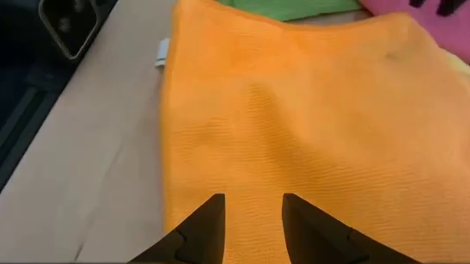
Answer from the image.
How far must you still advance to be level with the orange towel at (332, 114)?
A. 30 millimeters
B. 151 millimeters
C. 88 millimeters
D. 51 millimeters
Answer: C
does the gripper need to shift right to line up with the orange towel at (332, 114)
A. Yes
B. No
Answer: A
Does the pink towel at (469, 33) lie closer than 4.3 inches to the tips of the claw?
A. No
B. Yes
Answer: A
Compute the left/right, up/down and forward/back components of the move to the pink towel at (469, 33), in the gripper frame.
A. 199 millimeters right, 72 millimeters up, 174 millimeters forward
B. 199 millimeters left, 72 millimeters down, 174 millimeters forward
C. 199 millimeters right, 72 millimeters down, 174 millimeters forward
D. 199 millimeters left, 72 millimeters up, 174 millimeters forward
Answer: A
